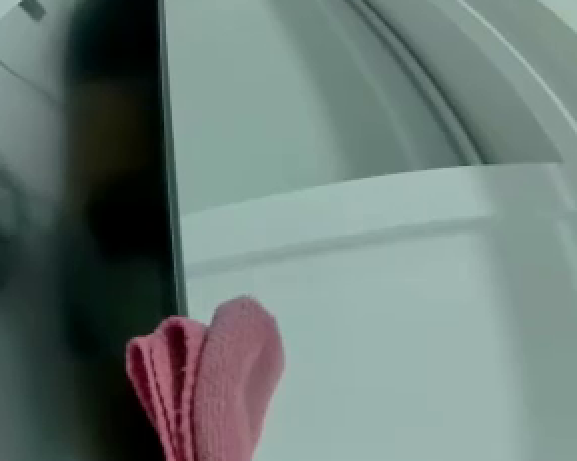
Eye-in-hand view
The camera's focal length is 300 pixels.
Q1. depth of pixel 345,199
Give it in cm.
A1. Somewhere near 48 cm.

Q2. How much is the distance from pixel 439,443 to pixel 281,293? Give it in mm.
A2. I get 303 mm.

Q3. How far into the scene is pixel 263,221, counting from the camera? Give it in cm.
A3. Estimated at 47 cm.

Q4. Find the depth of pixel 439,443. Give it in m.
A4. 0.33 m, roughly.

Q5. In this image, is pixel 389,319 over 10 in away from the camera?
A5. yep

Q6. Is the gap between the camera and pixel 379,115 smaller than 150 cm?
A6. yep

